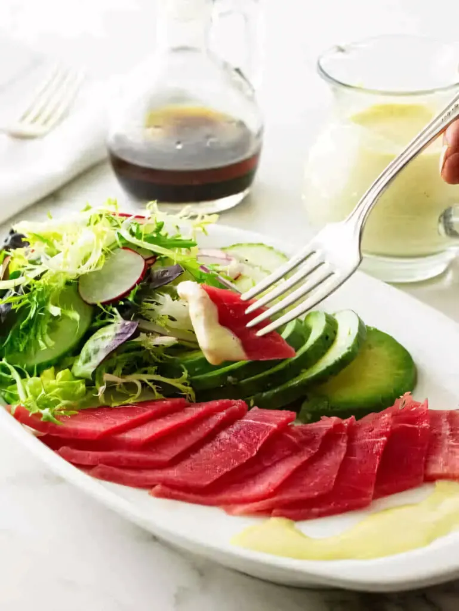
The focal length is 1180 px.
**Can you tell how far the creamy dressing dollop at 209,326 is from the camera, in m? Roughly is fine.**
approx. 0.49 m

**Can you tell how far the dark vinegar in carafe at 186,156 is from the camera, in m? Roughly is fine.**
approx. 0.64 m

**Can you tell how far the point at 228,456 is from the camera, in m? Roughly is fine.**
approx. 0.45 m

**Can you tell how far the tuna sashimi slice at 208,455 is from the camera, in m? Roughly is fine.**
approx. 0.45 m

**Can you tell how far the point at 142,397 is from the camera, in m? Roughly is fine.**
approx. 0.49 m

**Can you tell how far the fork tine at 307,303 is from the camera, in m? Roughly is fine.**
approx. 0.50 m

